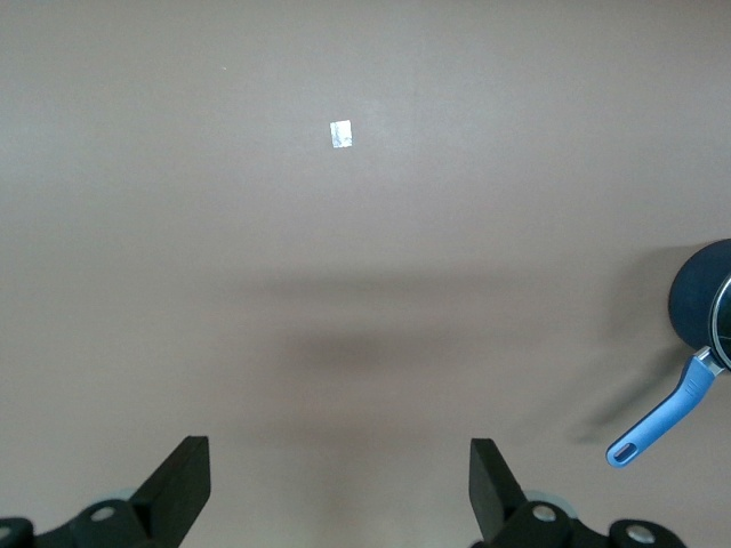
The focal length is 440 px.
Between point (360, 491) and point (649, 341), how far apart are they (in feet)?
1.488

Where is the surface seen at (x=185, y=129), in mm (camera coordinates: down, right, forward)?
(-185, -227, 544)

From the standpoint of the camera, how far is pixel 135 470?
0.649m

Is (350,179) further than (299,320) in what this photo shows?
No

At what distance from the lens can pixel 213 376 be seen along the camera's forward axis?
61.3 cm

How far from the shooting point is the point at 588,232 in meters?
0.559

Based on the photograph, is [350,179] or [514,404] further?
[514,404]

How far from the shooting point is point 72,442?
2.104ft

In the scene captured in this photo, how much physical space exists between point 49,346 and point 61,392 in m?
0.069

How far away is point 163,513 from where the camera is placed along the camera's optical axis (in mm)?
118

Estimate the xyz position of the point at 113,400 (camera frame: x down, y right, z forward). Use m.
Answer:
(0.173, -0.364, 0.625)

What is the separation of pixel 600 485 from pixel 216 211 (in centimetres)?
65.9

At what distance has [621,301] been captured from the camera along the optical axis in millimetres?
577

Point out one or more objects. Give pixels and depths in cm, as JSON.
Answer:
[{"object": "small white scrap", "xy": [340, 135], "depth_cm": 54.1}]

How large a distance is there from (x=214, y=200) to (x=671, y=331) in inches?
24.53

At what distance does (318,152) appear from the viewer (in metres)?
0.546

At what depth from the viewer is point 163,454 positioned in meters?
0.641
